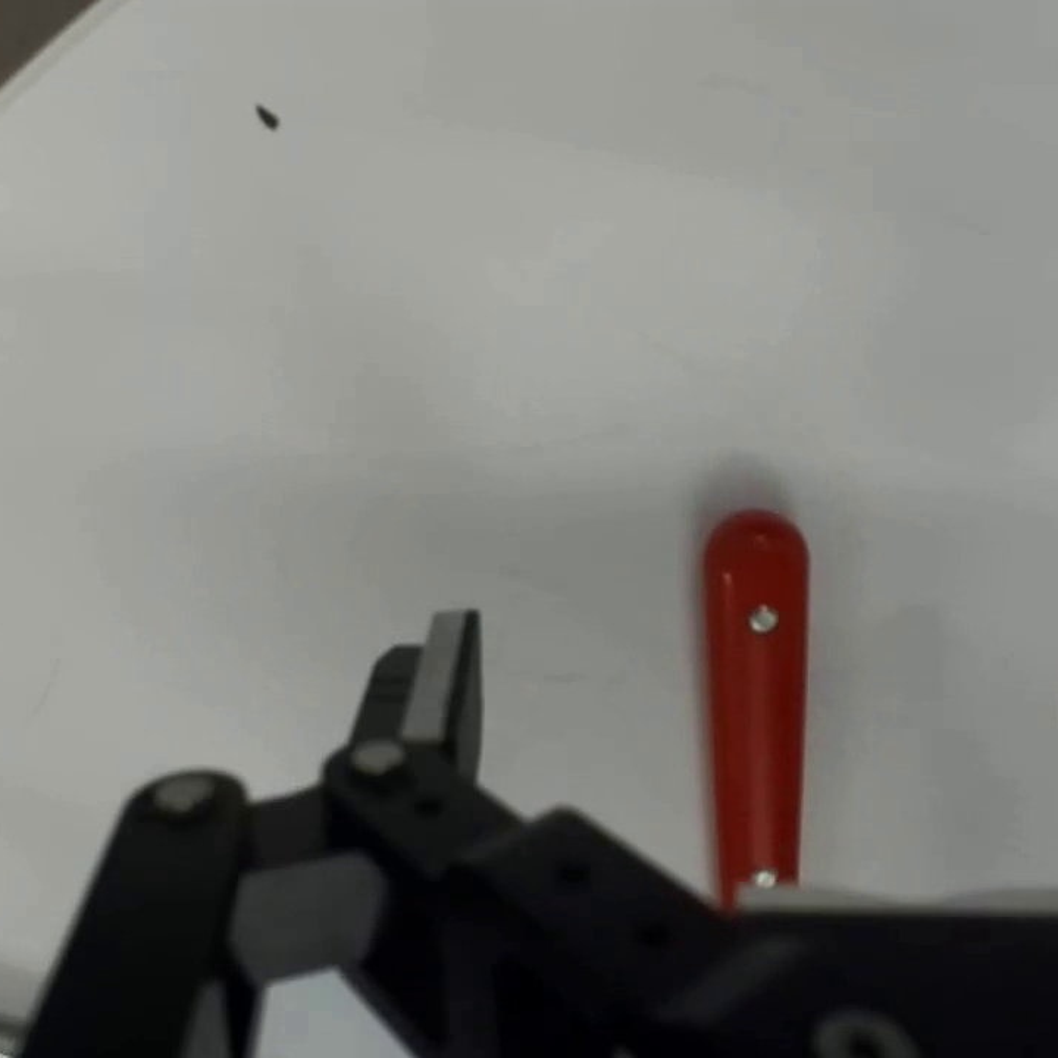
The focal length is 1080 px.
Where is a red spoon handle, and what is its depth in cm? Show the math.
Location: (756, 566)
Endpoints: (703, 708), (806, 705)
Size in pixels = sqrt((806 - 703)**2 + (708 - 705)**2) = 103 px
Actual size ~ 1.8 cm
Depth = focal length * actual size / size in pixels = 1080 * 1.8 / 103 = 18.9 cm
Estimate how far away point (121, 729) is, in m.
0.19
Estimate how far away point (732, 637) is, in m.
0.18
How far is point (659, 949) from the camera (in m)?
0.08
